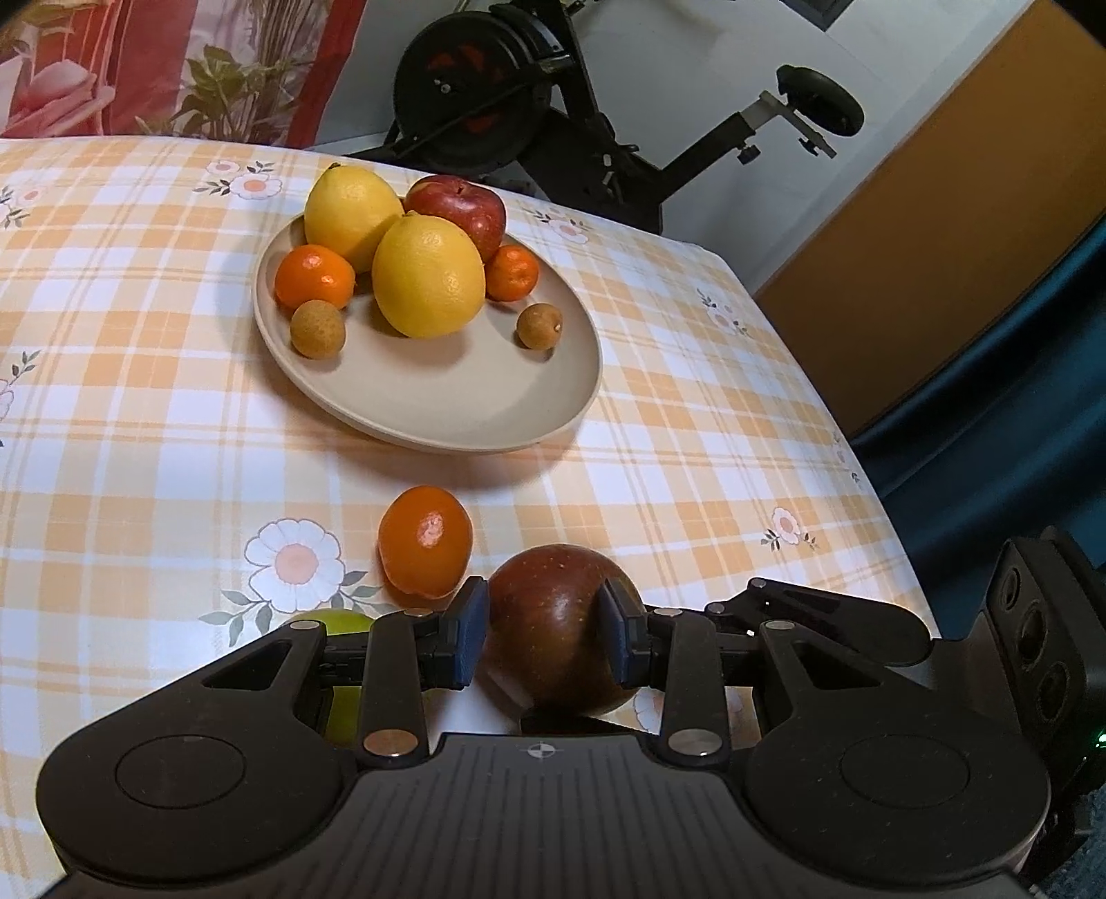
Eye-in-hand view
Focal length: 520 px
- Which would take more copies to span the length of a table: the small brown fruit at (539, 323) or the lemon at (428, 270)?
= the small brown fruit
- To fill a windowsill from end to end, which would you need a greater number of, the small brown fruit at (539, 323) or the lemon?
= the small brown fruit
